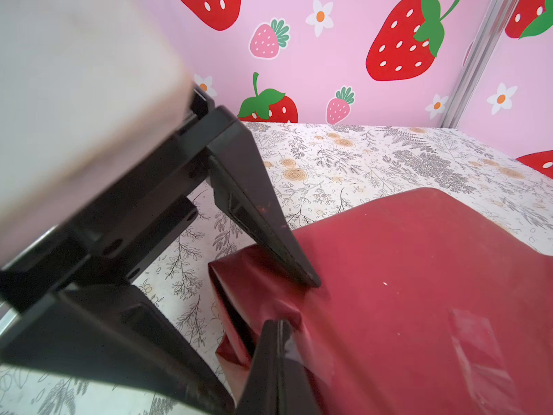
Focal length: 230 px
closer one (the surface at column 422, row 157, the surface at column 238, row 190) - The surface at column 238, row 190.
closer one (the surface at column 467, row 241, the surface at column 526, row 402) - The surface at column 526, row 402.
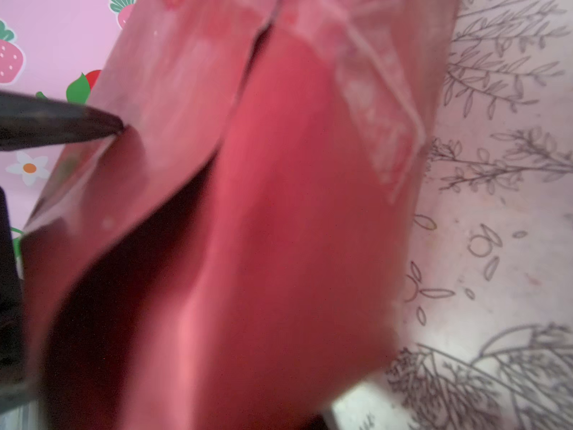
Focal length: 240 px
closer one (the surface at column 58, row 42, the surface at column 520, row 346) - The surface at column 520, row 346.
